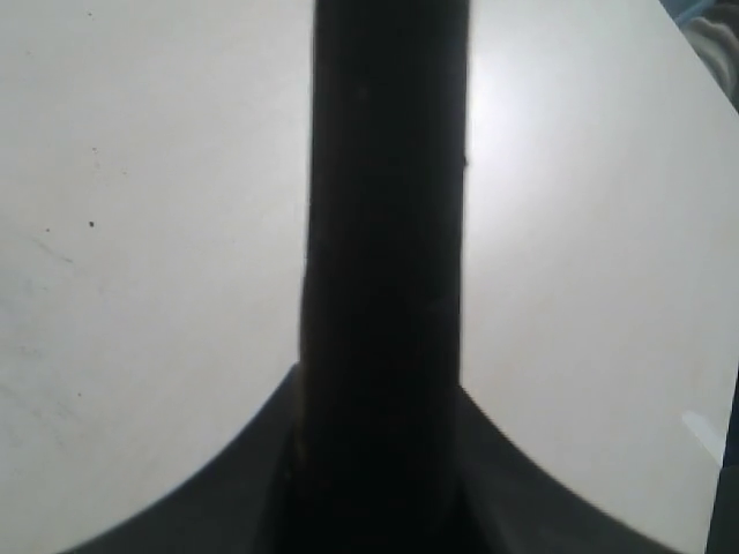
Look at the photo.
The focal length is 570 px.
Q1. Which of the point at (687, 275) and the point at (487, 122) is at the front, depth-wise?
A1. point at (487, 122)

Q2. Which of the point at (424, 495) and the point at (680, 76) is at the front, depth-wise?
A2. point at (424, 495)

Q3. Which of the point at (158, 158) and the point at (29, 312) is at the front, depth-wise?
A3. point at (29, 312)

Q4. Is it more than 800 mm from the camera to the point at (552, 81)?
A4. Nope

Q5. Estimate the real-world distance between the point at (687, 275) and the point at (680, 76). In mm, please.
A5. 226

